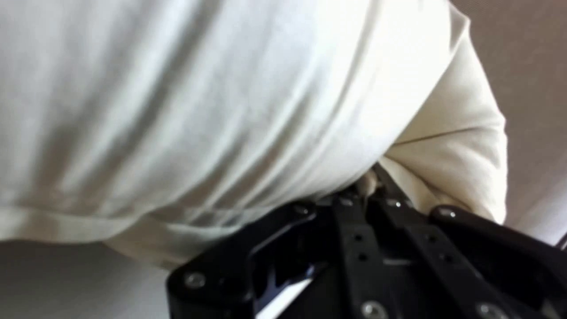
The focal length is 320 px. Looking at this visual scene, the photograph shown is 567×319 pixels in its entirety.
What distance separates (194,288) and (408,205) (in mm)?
85

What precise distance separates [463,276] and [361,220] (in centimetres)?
3.6

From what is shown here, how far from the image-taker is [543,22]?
0.270 metres

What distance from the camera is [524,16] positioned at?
0.891 feet

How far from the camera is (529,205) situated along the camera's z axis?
33.5cm

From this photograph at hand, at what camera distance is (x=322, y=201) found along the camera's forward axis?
13.2 cm

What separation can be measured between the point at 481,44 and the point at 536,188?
0.519ft

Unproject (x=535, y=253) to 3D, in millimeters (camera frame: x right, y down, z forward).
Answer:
(75, 28, 98)

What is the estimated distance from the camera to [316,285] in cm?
8.8

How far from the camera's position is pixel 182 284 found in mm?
84

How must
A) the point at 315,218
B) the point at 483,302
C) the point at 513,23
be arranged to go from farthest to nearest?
the point at 513,23 > the point at 315,218 > the point at 483,302

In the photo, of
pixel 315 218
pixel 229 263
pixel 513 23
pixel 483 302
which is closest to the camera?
pixel 483 302

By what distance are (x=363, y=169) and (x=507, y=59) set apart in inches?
9.45

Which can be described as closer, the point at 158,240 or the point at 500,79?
the point at 158,240

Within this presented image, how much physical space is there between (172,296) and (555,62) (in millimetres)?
346

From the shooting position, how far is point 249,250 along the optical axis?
9.7 centimetres

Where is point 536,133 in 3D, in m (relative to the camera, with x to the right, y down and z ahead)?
(0.234, -0.025, 0.304)

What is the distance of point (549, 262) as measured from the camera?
0.094 m

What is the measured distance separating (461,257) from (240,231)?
6.6 cm

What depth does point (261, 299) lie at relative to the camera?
0.103m

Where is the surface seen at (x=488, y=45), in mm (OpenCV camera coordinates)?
(179, -101, 287)

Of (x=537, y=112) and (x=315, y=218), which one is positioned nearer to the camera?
(x=315, y=218)
